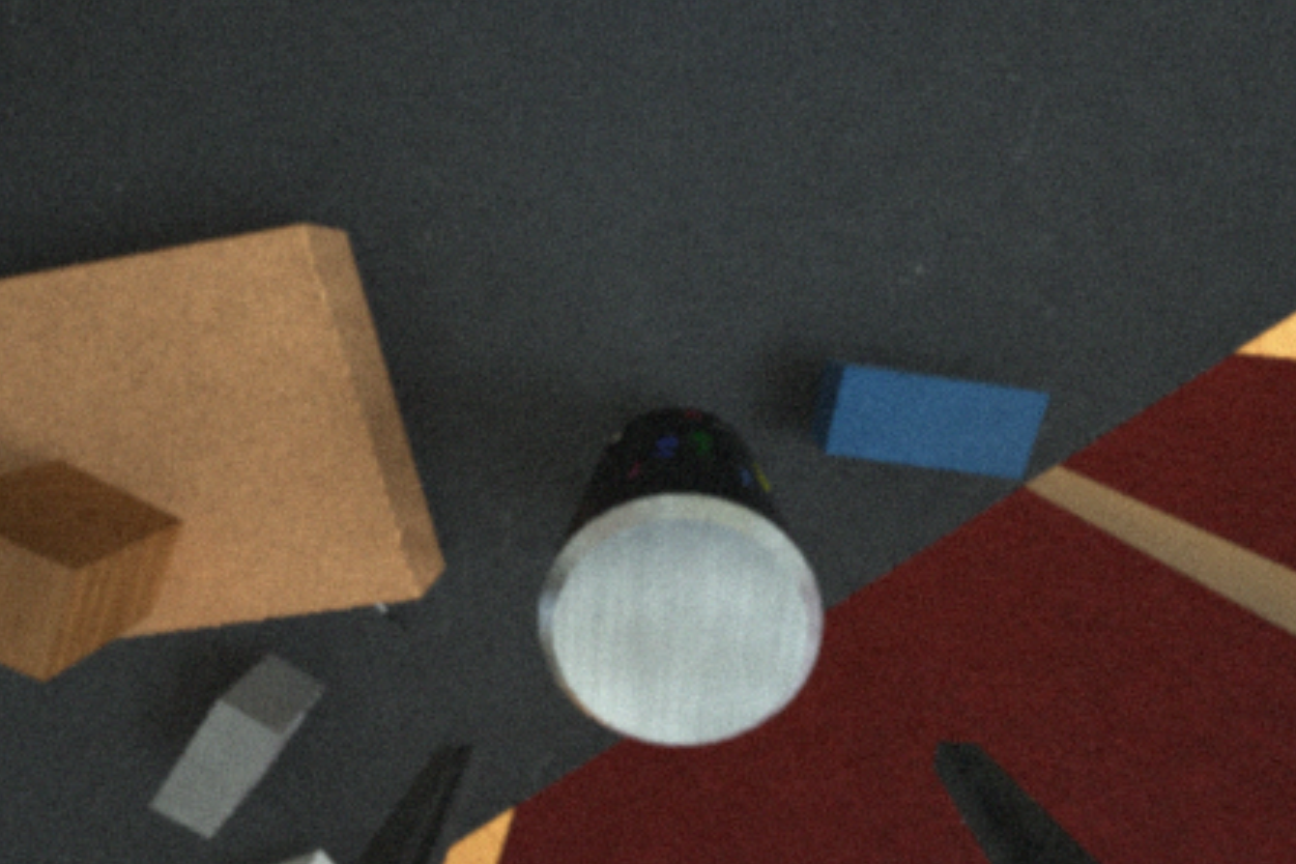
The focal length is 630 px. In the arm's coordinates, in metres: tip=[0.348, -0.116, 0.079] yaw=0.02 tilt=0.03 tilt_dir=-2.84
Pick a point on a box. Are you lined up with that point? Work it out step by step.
Box: at (192, 416)
Where the gripper would land: (700, 680)
Offset right in the image: about -0.176 m
Offset up in the image: about 0.045 m
Image right, in the arm's axes = (cos(yaw), sin(yaw)) = (cos(0.02), sin(0.02)) = (1.000, 0.020)
Image up, in the arm's axes = (-sin(yaw), cos(yaw)) = (-0.020, 1.000)
Move = offset right * image right + offset up * image up = -0.176 * (1.000, 0.020) + 0.045 * (-0.020, 1.000) = (-0.177, 0.041) m
Target = tip + move = (0.348, -0.116) + (-0.177, 0.041) = (0.171, -0.075) m
Distance to move = sqrt((-0.177)^2 + 0.041^2) = 0.182 m
Lined up (within 0.02 m)? 0.182 >= 0.02, so no
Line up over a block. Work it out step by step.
Block: at (926, 418)
Where the gripper would land: (700, 680)
Offset right in the image: about 0.081 m
Offset up in the image: about 0.044 m
Image right, in the arm's axes = (cos(yaw), sin(yaw)) = (cos(0.02), sin(0.02)) = (1.000, 0.020)
Image up, in the arm's axes = (-sin(yaw), cos(yaw)) = (-0.020, 1.000)
Move = offset right * image right + offset up * image up = 0.081 * (1.000, 0.020) + 0.044 * (-0.020, 1.000) = (0.080, 0.046) m
Target = tip + move = (0.348, -0.116) + (0.080, 0.046) = (0.428, -0.070) m
Distance to move = sqrt(0.080^2 + 0.046^2) = 0.092 m
Lined up already (within 0.02 m)? 0.092 >= 0.02, so no
